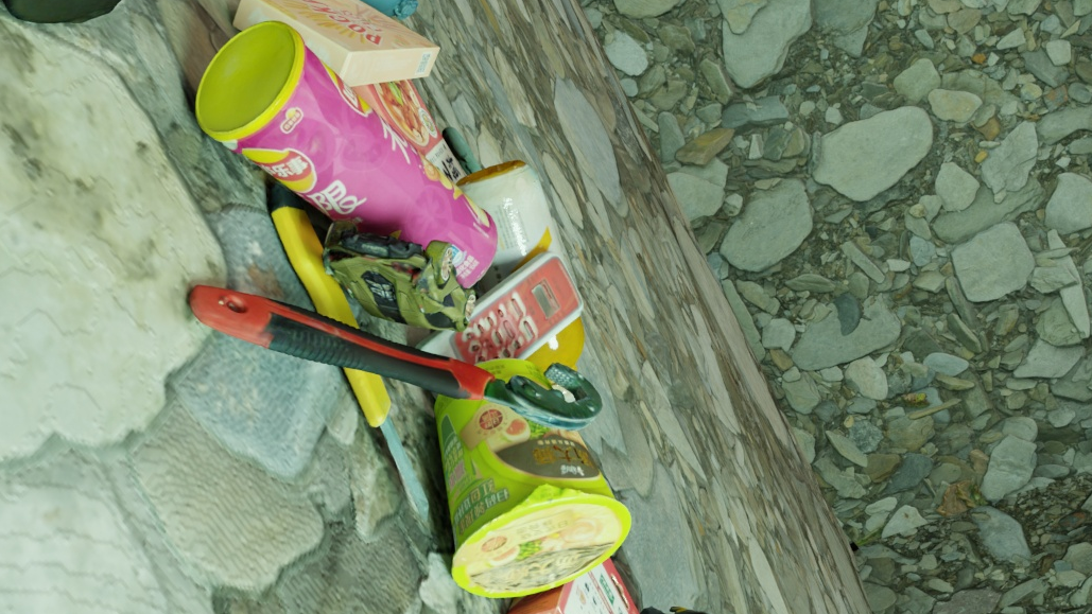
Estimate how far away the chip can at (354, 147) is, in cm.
58.8
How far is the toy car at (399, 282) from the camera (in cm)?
58.8
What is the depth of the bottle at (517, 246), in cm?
74.8
